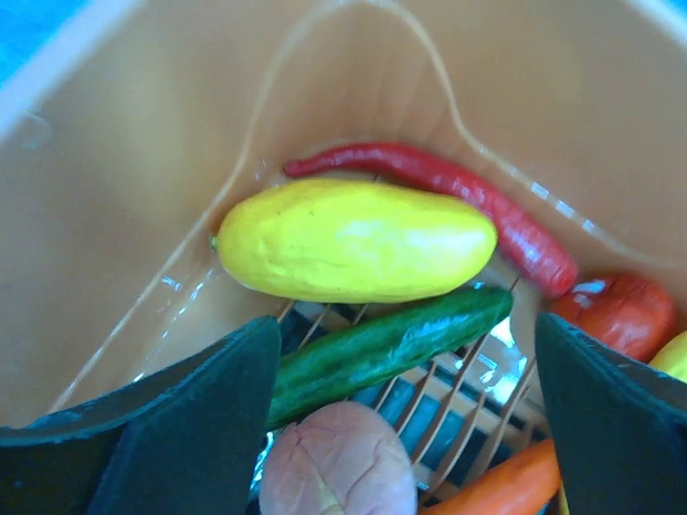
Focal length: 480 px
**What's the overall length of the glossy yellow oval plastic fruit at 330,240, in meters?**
It measures roughly 0.120 m.

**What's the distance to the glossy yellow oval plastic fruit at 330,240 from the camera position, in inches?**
The depth is 7.4 in.

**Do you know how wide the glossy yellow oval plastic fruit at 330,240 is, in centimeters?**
About 5.1 cm, judging by the image.

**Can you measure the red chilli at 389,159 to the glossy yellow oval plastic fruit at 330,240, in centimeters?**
About 7.1 cm, straight-line.

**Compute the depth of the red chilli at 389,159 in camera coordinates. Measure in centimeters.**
It's about 24.1 cm away.

